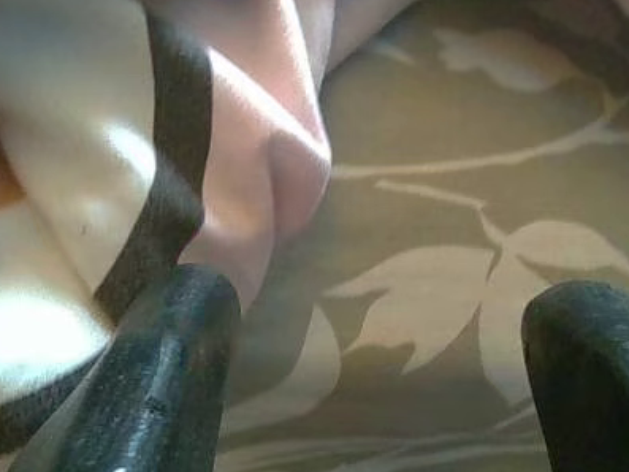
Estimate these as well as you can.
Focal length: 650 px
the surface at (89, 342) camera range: 4 in
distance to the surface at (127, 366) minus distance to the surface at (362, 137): -4 in
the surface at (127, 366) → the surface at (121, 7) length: 2 in
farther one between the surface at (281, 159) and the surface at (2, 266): the surface at (281, 159)
